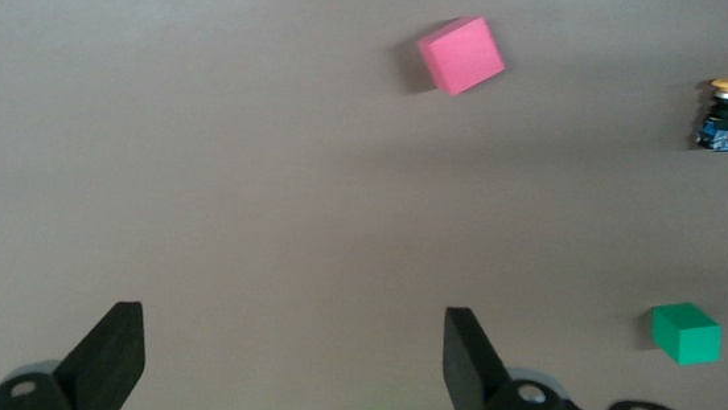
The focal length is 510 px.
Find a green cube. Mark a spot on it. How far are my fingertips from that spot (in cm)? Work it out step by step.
Where the fingertips would meet: at (294, 335), depth ≈ 16.4 cm
Green cube: at (685, 331), depth ≈ 60.8 cm
Forward = object depth - fingertip depth = 60.8 - 16.4 = 44.4 cm
Right of the fingertips ≈ 44.0 cm
Down from the fingertips ≈ 16.5 cm
Straight-line distance = √(forward² + right² + down²) = √(44.4² + 44.0² + 16.5²) = 64.6 cm
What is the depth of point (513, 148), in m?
0.600
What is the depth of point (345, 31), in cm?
56.3
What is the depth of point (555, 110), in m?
0.590
